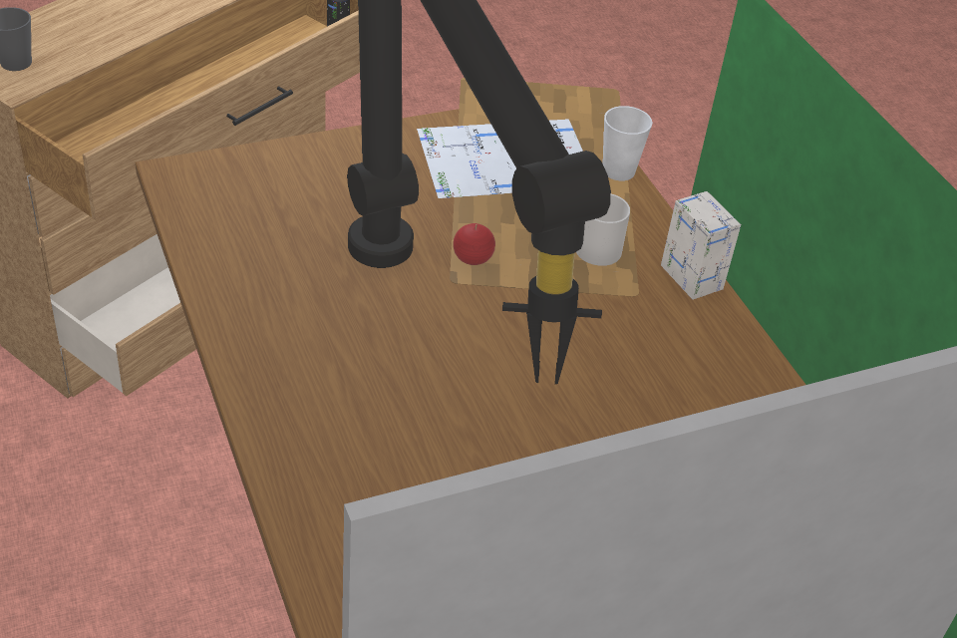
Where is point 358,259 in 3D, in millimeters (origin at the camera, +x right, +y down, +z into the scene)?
(-199, -98, 2214)

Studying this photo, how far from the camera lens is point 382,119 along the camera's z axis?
2049 mm

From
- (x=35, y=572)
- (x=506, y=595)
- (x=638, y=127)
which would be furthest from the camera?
(x=35, y=572)

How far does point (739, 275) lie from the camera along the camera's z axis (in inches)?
113.30

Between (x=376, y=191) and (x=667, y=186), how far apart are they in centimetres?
201.0

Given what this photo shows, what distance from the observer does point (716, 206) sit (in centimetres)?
217.5

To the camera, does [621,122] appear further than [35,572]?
No

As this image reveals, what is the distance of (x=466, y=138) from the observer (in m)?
2.497

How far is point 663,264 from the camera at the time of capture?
2268 millimetres

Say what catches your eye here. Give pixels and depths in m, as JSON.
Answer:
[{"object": "mug", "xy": [606, 234], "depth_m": 2.216}]

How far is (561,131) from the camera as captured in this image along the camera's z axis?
2537 mm

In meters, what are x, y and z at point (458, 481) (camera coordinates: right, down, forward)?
(-0.019, 0.151, 1.236)

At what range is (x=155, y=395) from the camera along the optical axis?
126.71 inches

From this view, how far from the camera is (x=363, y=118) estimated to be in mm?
2066

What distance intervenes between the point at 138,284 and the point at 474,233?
1.321m

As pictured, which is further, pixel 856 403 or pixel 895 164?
pixel 895 164

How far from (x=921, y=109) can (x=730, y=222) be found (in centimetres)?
253.6

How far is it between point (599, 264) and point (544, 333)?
0.198m
